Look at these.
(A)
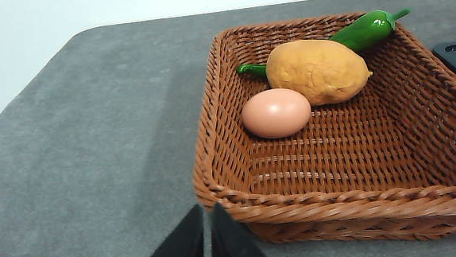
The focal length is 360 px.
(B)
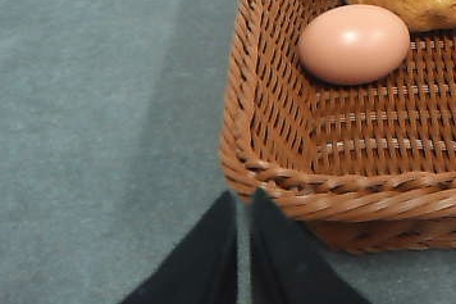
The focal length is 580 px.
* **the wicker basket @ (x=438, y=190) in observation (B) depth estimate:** 192 mm
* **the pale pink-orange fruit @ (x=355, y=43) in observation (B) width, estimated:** 60 mm
